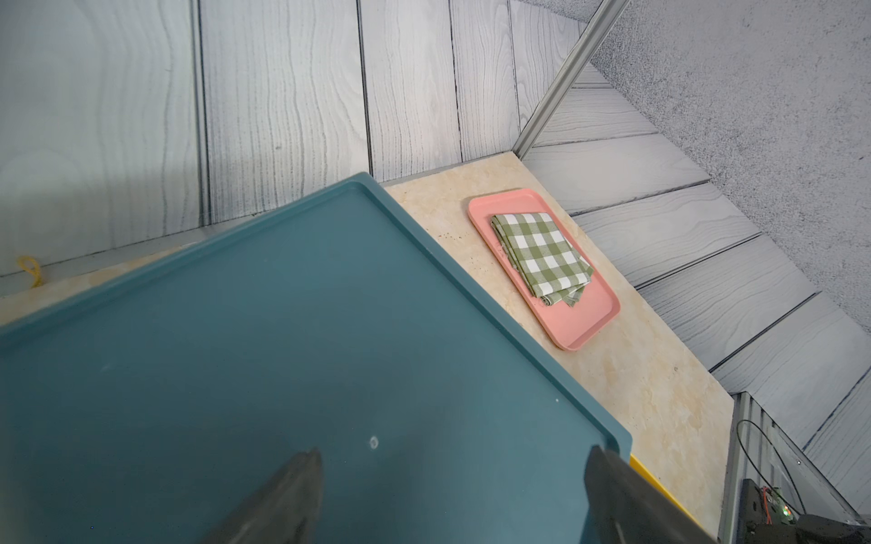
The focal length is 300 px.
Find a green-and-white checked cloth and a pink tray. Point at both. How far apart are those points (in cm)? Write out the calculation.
Green-and-white checked cloth: at (555, 270), depth ≈ 54.9 cm
Pink tray: at (570, 325), depth ≈ 51.5 cm
Offset in the image plane ≈ 8.9 cm
Depth offset = 54.9 − 51.5 = 3.4 cm
Distance = √(offset in the image plane² + depth offset²) = √(8.9² + 3.4²) = 9.5 cm
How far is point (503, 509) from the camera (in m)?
0.122
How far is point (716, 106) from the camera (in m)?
0.532
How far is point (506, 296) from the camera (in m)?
0.486
